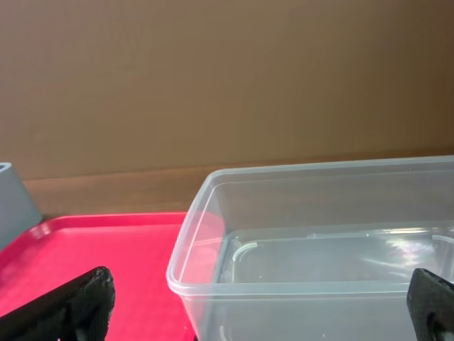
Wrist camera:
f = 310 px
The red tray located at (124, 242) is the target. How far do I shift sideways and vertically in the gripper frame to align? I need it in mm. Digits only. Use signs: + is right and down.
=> -190, 194
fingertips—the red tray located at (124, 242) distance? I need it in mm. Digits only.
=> 381
